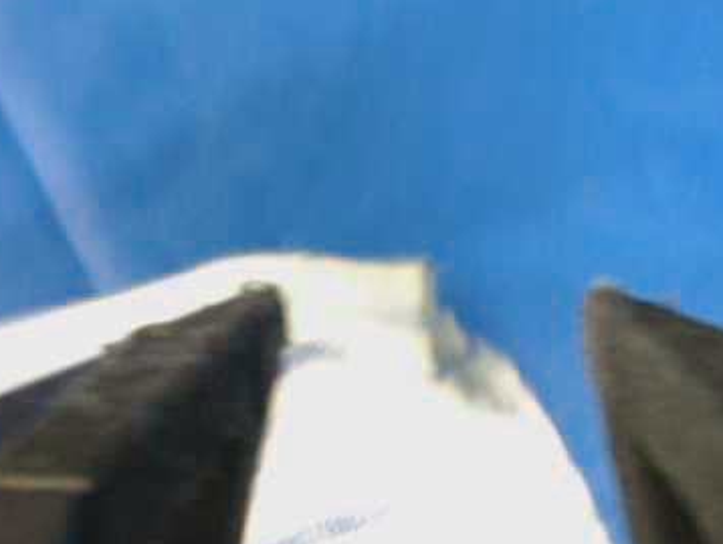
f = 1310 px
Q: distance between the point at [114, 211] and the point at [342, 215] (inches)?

Roughly 1.9 inches.

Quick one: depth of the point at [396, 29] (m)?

The depth is 0.298 meters.

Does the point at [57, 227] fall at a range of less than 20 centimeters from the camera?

no

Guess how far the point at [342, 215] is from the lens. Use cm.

About 28.9 centimeters from the camera.

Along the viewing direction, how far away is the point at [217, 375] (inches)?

About 4.8 inches from the camera.

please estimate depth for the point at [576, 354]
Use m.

I'd say 0.284 meters.

